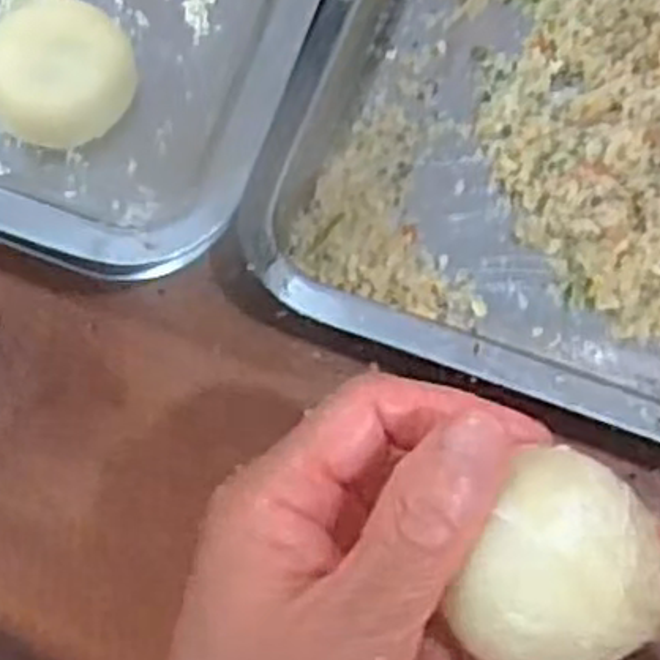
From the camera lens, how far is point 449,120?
40.4 cm

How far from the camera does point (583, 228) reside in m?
0.386

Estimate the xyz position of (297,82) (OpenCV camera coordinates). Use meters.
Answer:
(-0.011, -0.087, 0.360)

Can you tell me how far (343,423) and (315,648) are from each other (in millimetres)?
49

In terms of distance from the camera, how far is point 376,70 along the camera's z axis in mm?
402

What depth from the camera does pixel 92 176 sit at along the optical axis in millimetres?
357

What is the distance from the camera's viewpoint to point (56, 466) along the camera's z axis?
370 mm

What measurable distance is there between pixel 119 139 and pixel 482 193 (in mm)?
139

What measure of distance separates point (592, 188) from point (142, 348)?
0.575ft

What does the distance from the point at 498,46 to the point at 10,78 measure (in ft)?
0.638

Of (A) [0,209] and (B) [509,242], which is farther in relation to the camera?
(B) [509,242]

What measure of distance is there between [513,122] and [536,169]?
0.076ft

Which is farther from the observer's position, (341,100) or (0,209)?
(341,100)

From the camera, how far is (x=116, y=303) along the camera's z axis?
1.264 ft

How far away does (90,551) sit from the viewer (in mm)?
363

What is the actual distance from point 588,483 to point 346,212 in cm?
18.6

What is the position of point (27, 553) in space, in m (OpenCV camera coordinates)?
(-0.103, 0.075, 0.360)

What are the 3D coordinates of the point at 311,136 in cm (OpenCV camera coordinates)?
(-0.7, -7.0, 36.8)

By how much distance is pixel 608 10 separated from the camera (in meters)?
0.410

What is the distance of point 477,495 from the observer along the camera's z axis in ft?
0.713
